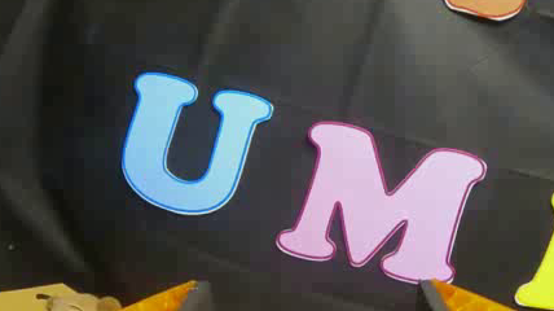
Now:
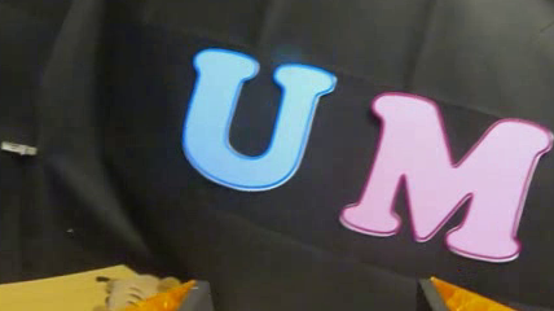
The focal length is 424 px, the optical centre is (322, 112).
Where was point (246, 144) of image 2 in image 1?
[184, 168]
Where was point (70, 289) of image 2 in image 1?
[11, 305]
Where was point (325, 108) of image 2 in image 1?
[262, 135]
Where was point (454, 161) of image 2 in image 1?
[389, 188]
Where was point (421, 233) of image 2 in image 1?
[356, 258]
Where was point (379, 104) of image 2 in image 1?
[316, 132]
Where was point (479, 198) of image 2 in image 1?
[414, 225]
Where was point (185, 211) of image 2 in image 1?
[123, 232]
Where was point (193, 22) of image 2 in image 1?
[136, 44]
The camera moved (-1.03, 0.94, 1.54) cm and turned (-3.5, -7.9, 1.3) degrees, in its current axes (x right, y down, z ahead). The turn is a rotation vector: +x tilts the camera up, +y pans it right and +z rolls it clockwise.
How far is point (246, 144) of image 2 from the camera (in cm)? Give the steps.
Same point in image 1: (184, 168)
Lens distortion: too large to triangulate
Estimated depth ≈ 91.2 cm
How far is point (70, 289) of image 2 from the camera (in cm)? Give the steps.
Same point in image 1: (11, 305)
Lens distortion: too large to triangulate
Estimated depth ≈ 69.7 cm
